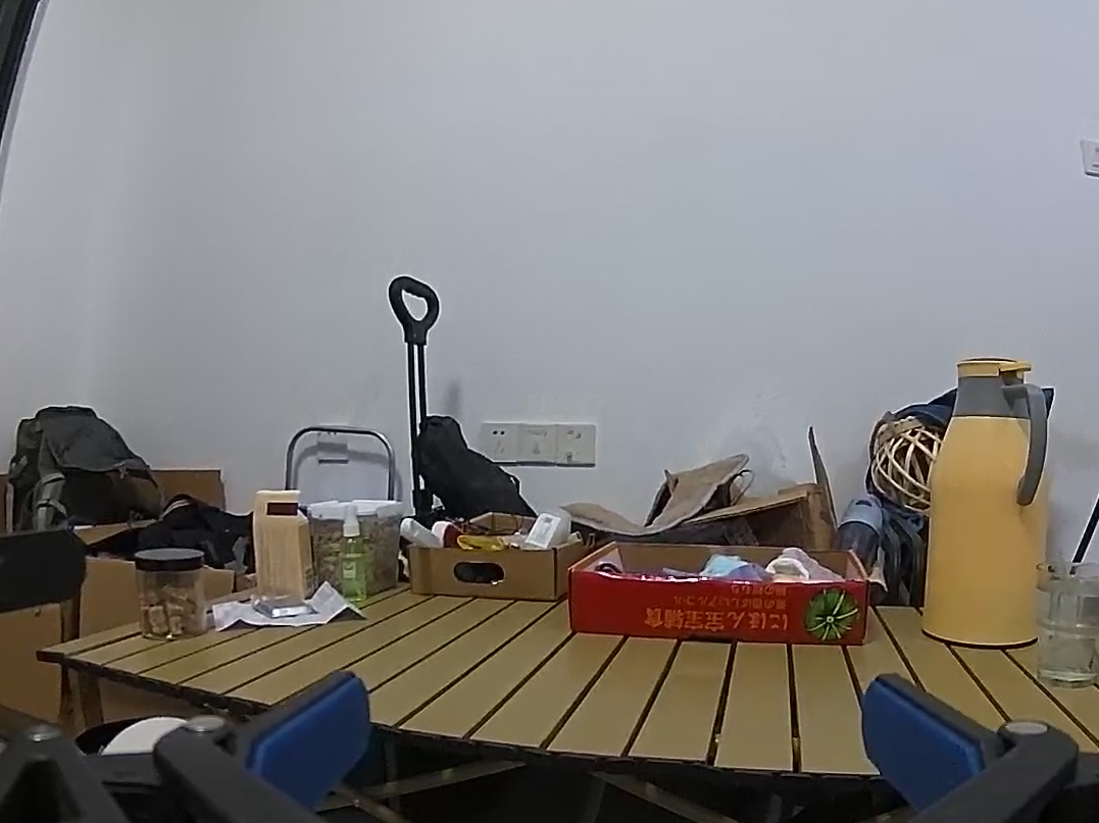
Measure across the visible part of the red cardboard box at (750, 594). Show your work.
Real size ≈ 32.7 cm
Endpoints: (569, 585), (868, 600)
Size in pixels = sqrt((868 - 569)^2 + (600 - 585)^2) = 299 px
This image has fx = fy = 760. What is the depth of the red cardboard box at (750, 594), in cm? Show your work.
Distance = focal length * real size / size in pixels = 760 * 32.7 / 299 = 83.1 cm
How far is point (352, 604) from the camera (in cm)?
96.4
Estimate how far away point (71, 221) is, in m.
1.700
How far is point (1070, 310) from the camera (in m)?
1.411
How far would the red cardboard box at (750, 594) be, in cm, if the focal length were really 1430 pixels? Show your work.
Distance = focal length * real size / size in pixels = 1430 * 32.7 / 299 = 156.4 cm
